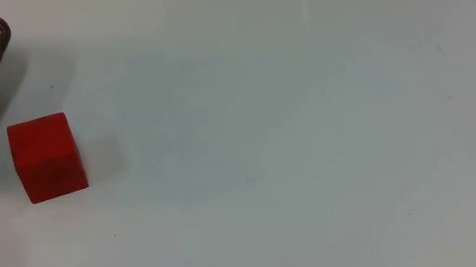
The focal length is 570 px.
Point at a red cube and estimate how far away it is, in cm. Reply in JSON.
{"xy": [47, 162], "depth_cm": 45.6}
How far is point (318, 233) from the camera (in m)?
0.458
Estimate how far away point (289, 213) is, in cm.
47.1
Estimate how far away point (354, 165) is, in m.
0.503
